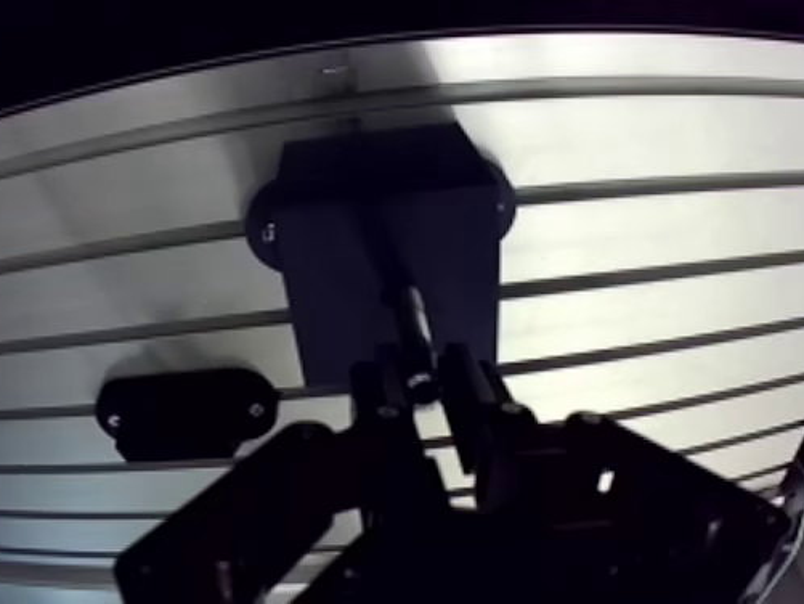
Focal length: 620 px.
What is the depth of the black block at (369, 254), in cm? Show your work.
Physical size ≈ 7.9 cm
Edges: (275, 270), (506, 232)
Size in pixels = sqrt((506 - 275)^2 + (270 - 232)^2) = 234 px
Depth = focal length * physical size / size in pixels = 620 * 7.9 / 234 = 20.9 cm
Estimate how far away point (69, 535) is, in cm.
41.5
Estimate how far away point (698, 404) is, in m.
0.336
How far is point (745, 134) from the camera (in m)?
0.236
